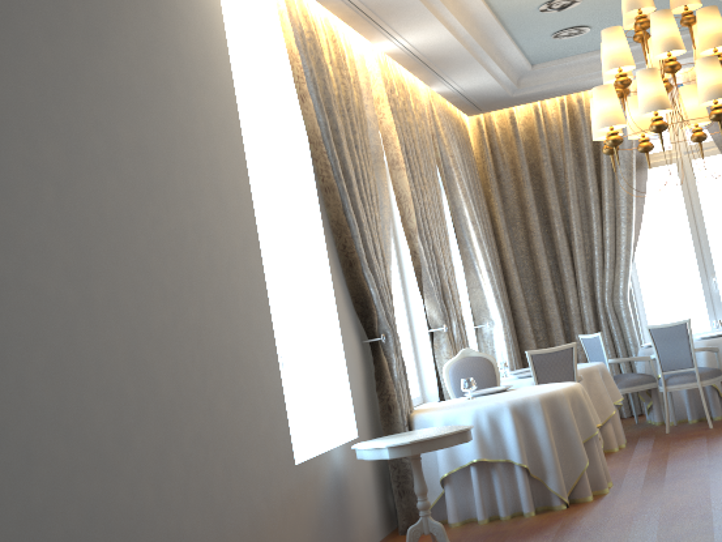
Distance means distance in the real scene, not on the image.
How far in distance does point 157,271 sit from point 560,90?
9.22 m

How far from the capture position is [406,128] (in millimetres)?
11343

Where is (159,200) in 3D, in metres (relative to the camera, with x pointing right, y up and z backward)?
(-1.04, 0.37, -6.01)

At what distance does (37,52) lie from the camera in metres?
5.07

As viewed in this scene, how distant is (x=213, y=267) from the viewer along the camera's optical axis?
6534 mm

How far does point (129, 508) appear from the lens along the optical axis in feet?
17.0

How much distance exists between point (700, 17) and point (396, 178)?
3.20m

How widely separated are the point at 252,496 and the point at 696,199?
951cm

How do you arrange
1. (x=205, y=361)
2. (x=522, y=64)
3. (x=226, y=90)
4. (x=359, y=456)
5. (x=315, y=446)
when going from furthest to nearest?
(x=522, y=64) > (x=315, y=446) > (x=359, y=456) > (x=226, y=90) > (x=205, y=361)

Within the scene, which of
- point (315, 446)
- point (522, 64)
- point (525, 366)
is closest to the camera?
point (315, 446)

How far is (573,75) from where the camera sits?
13663 mm

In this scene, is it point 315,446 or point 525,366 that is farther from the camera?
point 525,366

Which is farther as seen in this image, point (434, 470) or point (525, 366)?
point (525, 366)

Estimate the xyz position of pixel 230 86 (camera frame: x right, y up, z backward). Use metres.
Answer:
(-0.83, 1.17, -7.30)

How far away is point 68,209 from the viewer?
5105 millimetres

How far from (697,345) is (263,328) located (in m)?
6.81

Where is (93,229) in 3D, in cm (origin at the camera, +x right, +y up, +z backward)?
(-121, 19, -529)

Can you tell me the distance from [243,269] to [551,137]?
28.0 feet

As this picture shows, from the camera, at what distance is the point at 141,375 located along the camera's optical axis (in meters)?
5.49

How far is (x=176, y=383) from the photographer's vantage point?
584cm

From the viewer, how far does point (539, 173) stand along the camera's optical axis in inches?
579

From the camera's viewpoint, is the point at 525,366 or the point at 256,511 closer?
the point at 256,511

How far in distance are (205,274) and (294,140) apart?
99.6 inches
